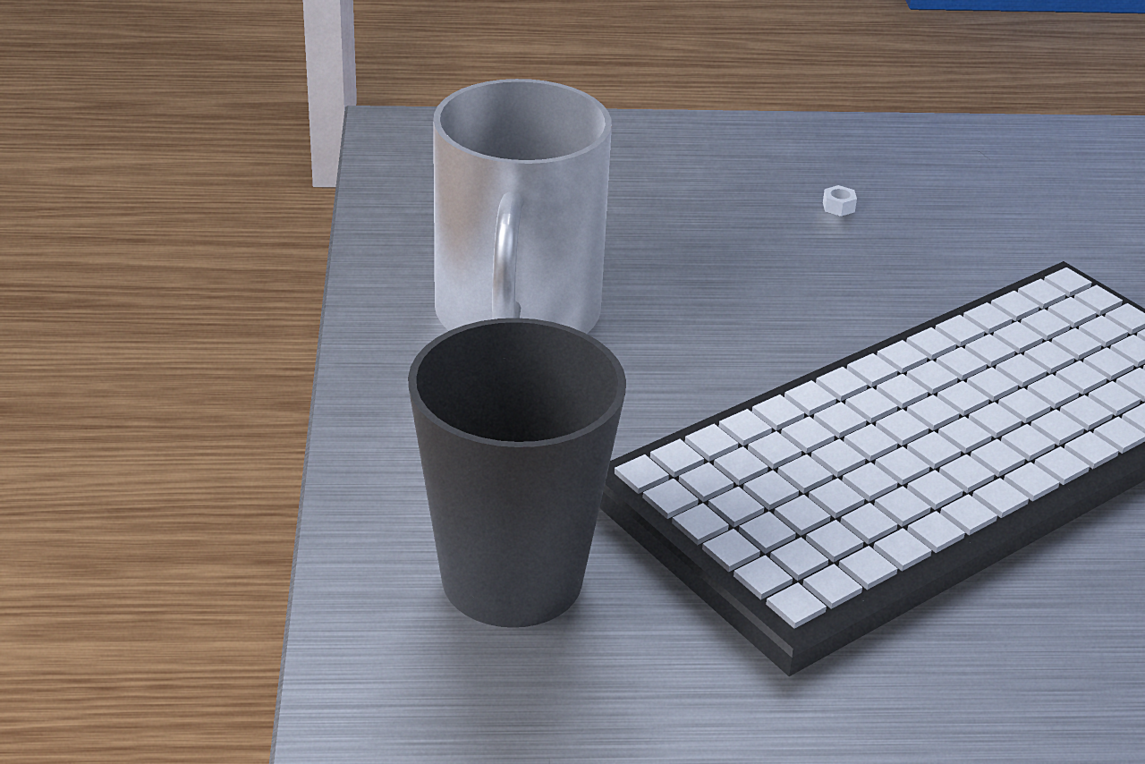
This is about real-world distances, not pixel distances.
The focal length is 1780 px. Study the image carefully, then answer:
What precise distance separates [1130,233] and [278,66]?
1.721m

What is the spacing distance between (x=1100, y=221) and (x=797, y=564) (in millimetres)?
357

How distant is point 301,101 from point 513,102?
1.605 metres

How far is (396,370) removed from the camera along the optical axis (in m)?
0.818

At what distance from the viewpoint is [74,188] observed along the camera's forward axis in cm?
218.7

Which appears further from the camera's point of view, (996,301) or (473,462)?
(996,301)

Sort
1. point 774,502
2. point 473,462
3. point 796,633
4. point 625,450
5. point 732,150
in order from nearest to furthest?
point 473,462 < point 796,633 < point 774,502 < point 625,450 < point 732,150

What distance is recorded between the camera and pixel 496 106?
84.1 centimetres

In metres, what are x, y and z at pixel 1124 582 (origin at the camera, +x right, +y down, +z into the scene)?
(0.223, 0.081, 0.720)

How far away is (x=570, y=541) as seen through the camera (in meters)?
0.664

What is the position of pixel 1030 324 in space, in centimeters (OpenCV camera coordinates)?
(21.5, -2.7, 83.9)

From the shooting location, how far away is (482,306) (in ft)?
2.695

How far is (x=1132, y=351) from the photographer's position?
82.4 centimetres

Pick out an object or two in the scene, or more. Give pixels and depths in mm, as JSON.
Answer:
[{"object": "keyboard", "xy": [897, 465], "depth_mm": 749}, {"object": "nut", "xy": [839, 200], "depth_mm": 941}]

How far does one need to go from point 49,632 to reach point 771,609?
105.0 centimetres

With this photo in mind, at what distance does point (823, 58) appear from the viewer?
2561mm

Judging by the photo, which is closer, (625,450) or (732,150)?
(625,450)

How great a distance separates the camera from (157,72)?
96.19 inches
